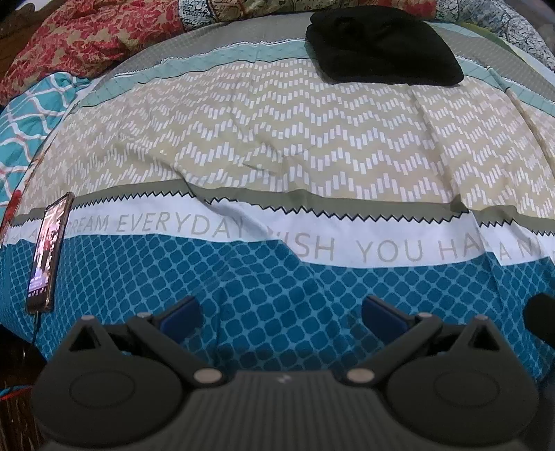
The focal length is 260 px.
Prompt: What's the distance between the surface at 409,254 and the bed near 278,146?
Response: 6.2 inches

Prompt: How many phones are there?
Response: There is one phone, at the left edge of the bed.

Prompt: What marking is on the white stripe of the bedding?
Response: The white stripe has pale printed capital letters on it.

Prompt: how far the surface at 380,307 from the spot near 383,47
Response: 13.1 inches

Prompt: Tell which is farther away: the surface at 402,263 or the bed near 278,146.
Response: the bed near 278,146

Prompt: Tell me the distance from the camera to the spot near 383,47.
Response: 10.1 inches

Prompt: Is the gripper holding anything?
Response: No, nothing is held between the gripper's fingers.

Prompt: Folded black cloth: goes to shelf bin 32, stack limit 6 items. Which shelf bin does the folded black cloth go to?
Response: Shelf bin 32.

